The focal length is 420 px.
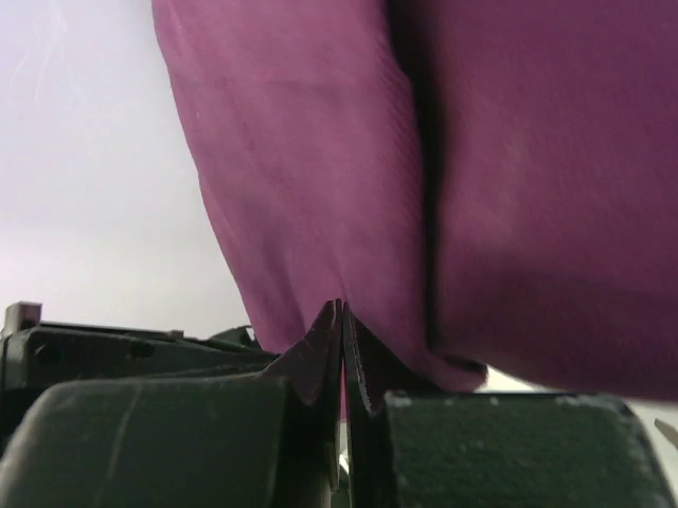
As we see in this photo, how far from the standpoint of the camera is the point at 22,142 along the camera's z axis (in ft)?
1.895

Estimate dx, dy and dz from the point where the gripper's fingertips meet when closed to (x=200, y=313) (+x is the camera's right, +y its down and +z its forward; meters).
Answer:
(-0.287, 0.087, 0.668)

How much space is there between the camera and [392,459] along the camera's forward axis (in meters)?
0.031

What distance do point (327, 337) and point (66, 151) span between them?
2.199 ft

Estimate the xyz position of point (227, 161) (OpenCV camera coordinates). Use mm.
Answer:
(-61, -50, 211)

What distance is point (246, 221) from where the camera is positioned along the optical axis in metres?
0.219

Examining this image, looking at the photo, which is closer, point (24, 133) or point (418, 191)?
point (418, 191)

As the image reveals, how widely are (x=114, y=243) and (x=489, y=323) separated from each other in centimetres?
72.4

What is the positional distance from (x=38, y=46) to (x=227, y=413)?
0.715 metres

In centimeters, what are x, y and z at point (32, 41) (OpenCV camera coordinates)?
(-41.4, -28.8, 54.2)

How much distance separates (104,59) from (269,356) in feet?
1.950

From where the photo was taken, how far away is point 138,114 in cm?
62.9

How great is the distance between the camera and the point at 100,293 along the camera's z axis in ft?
2.327

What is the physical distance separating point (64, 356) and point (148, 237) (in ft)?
1.979

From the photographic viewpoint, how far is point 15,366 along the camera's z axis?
150 mm

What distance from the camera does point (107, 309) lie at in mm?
726

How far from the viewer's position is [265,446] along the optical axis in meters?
0.031

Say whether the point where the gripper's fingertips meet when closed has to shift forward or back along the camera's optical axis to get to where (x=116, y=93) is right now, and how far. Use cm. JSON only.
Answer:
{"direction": "forward", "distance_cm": 45.6}

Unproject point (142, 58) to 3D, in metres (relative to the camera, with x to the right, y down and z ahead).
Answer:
(-0.300, -0.296, 0.603)

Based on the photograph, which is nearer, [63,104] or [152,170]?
[63,104]

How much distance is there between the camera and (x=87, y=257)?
677 millimetres

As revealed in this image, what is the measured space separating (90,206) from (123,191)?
0.054 meters

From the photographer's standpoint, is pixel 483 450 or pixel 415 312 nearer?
pixel 483 450

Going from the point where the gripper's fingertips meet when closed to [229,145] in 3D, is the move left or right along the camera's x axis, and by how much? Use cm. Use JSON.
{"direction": "left", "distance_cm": 5.6}

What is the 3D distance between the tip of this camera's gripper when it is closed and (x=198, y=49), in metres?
0.129

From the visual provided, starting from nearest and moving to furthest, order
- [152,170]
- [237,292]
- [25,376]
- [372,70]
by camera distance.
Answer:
[372,70], [25,376], [152,170], [237,292]

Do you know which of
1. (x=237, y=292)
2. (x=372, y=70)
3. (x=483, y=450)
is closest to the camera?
(x=483, y=450)
